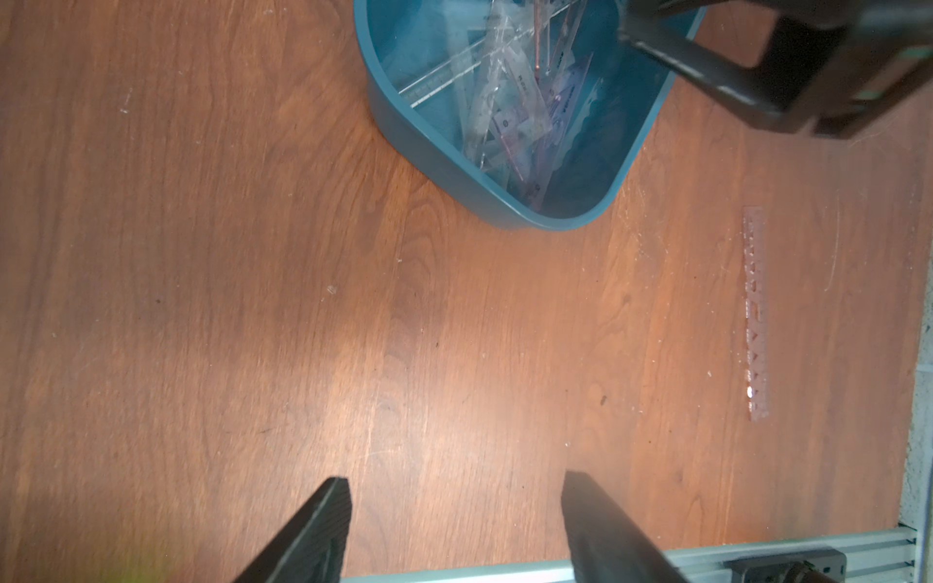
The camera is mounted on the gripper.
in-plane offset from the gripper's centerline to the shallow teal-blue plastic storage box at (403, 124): 1.1 inches left, then 3.4 inches up
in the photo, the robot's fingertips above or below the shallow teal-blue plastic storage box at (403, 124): below
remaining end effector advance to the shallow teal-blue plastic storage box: 4.8 inches
